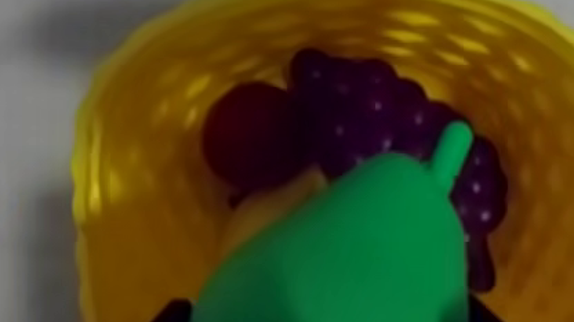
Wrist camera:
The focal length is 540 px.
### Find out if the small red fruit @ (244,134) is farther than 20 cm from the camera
Yes

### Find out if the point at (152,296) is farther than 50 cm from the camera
No

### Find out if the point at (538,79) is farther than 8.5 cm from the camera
Yes

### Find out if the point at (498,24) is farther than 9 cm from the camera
Yes

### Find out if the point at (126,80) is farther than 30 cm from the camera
No

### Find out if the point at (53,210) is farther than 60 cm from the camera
No

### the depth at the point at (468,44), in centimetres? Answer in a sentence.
The camera is 19.9 cm from the point at (468,44).

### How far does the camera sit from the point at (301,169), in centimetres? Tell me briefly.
Maybe 25.0 cm.

